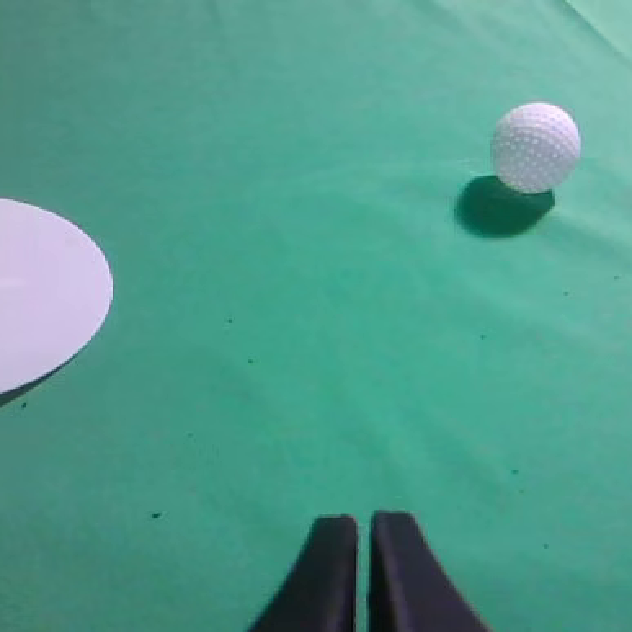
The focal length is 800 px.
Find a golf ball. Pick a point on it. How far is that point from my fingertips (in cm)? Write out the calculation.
Where the fingertips would meet: pixel (367, 576), depth ≈ 12.0 cm
Golf ball: pixel (536, 147), depth ≈ 34.8 cm
Ahead = object depth - fingertip depth = 34.8 - 12.0 = 22.8 cm
Right of the fingertips ≈ 7.7 cm
Down from the fingertips ≈ -12.6 cm
Distance = √(ahead² + right² + down²) = √(22.8² + 7.7² + (-12.6)²) = 27.2 cm
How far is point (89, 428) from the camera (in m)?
0.278
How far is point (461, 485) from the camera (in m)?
0.263
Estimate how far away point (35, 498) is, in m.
0.258
